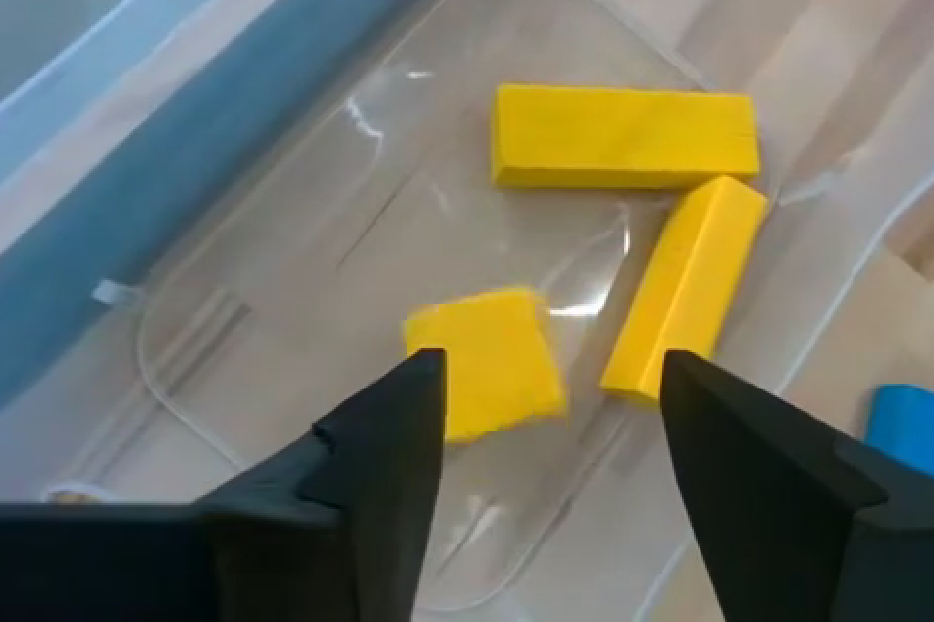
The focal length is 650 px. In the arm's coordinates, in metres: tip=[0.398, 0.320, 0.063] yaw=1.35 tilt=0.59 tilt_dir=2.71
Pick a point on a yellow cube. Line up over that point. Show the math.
Yellow cube: at (487, 368)
Where the gripper would land: (530, 391)
Offset right in the picture ≈ -0.010 m
Offset up in the picture ≈ 0.005 m
Picture right, in the arm's axes = (cos(yaw), sin(yaw)) = (cos(1.35), sin(1.35)) = (0.219, 0.976)
Picture up, in the arm's axes = (-sin(yaw), cos(yaw)) = (-0.976, 0.219)
Move = offset right × picture right + offset up × picture up = -0.010 × (0.219, 0.976) + 0.005 × (-0.976, 0.219) = (-0.007, -0.009) m
Goal = tip + move = (0.398, 0.320) + (-0.007, -0.009) = (0.391, 0.311) m
Length of the move = √((-0.007)² + (-0.009)²) = 0.011 m
Lined up before the move (within 0.02 m)? 0.011 < 0.02, so yes
